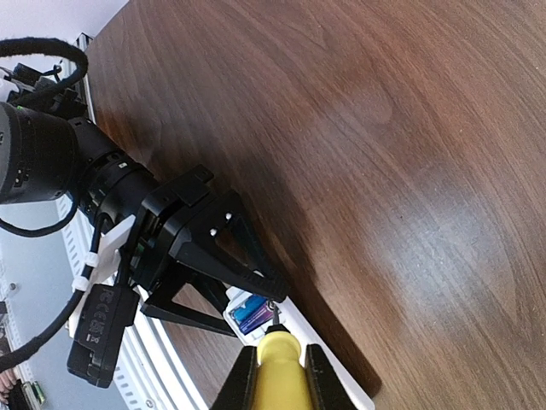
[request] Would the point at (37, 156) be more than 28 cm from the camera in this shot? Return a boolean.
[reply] False
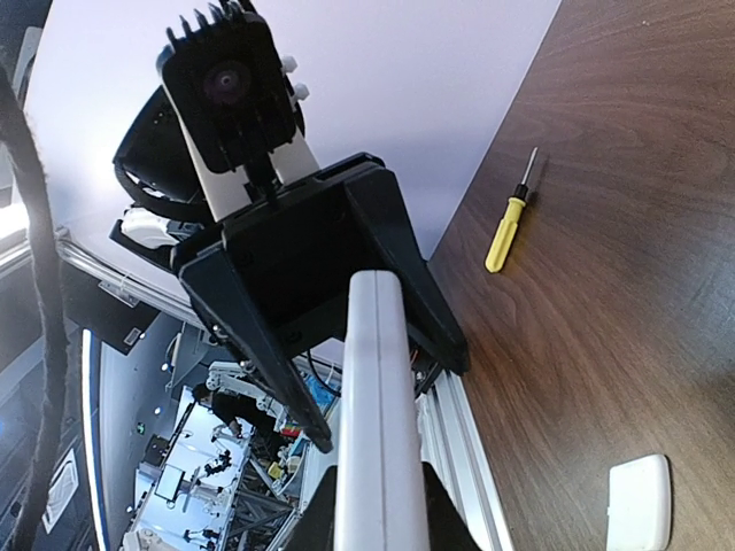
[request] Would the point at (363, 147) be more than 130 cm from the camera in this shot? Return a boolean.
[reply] False
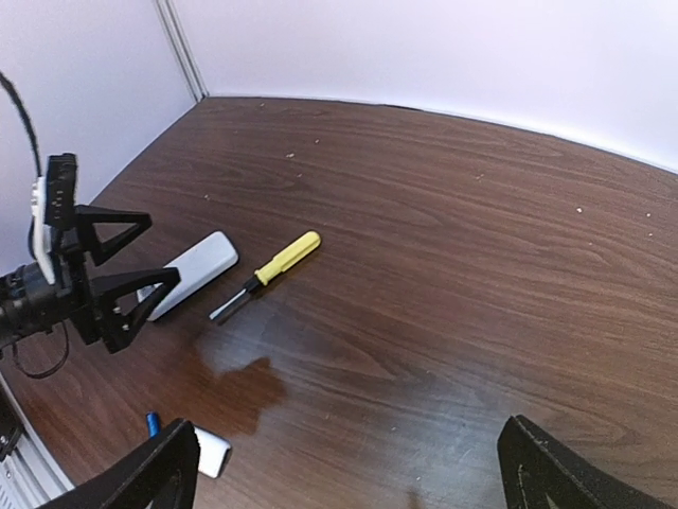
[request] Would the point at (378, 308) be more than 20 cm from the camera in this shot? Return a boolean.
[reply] True
